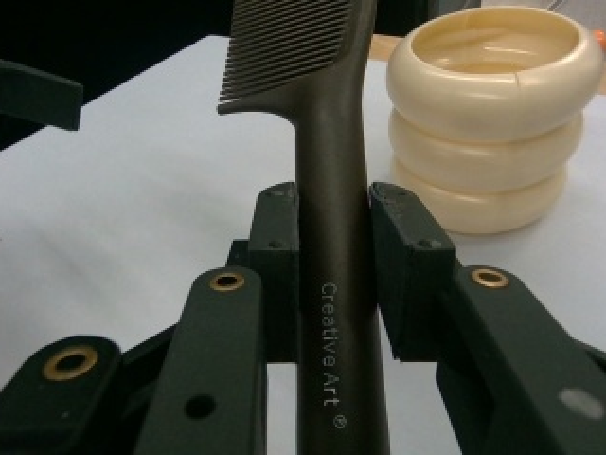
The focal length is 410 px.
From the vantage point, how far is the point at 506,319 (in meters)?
0.06

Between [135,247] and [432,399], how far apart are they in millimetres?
217

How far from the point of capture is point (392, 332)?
0.08 metres

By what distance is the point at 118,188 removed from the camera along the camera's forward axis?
34.9 cm

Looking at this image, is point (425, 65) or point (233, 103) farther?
point (425, 65)

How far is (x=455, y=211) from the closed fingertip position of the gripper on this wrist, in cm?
14.3

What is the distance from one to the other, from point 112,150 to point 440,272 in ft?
1.29

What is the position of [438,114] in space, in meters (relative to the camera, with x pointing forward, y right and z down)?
(0.193, 0.064, -0.053)

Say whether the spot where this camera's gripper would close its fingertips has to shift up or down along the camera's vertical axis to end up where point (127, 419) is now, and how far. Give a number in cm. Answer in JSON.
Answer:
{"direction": "down", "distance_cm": 2.2}

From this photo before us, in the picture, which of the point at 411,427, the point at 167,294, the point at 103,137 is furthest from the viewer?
the point at 103,137

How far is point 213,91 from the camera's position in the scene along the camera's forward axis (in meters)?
0.45

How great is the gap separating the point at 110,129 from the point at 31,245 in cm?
16.1

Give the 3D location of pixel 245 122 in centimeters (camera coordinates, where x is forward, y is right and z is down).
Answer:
(39.0, -5.5, -10.0)

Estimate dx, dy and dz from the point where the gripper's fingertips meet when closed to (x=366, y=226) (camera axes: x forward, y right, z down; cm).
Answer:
(-1.7, 0.6, -0.7)

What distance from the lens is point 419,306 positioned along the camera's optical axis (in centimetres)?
7.7

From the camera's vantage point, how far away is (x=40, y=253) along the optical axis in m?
0.31

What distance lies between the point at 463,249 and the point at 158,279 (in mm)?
191

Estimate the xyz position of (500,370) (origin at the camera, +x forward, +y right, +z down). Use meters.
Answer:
(0.054, 0.026, 0.019)

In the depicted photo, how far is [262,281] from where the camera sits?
7.3 cm

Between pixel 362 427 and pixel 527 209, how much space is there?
0.641 ft

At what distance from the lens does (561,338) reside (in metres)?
0.06

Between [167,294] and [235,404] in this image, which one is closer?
[235,404]

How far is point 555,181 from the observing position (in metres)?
0.23

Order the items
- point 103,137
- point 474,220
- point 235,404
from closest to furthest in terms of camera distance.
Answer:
point 235,404 < point 474,220 < point 103,137

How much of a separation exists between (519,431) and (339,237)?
5.1 centimetres

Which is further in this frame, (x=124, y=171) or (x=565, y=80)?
(x=124, y=171)

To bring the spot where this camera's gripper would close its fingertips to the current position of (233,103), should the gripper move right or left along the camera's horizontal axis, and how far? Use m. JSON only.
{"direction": "left", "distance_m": 0.029}
